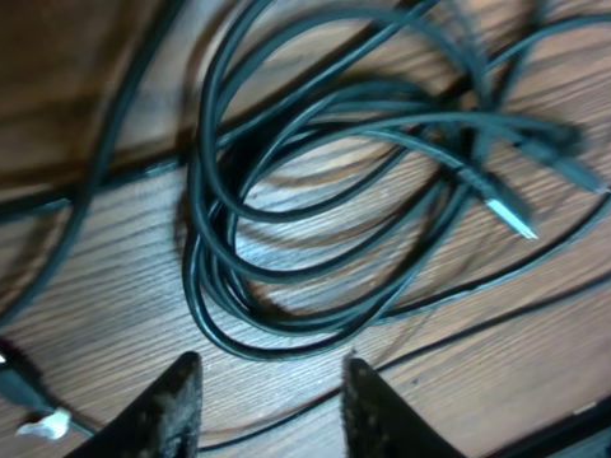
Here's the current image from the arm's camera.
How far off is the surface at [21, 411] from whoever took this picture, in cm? approx. 14.1 cm
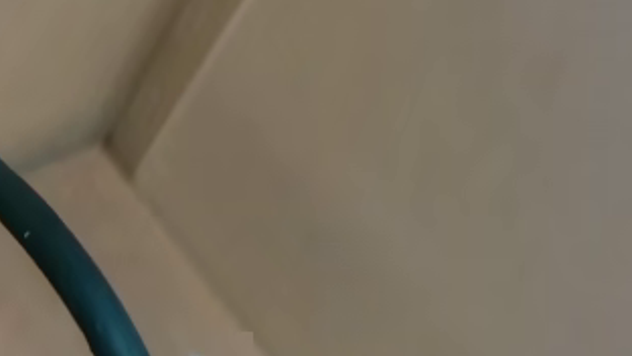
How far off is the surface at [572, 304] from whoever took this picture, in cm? approx. 47.6 cm
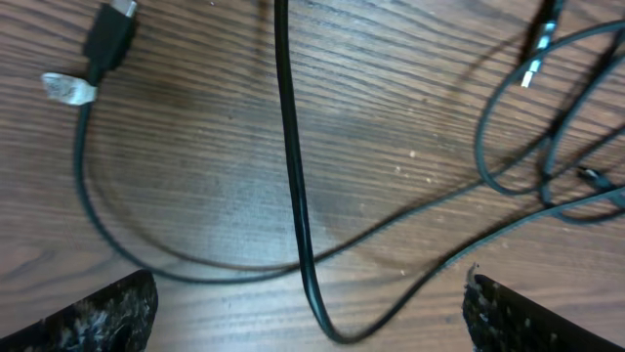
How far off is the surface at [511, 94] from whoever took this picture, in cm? approx. 15.9 cm
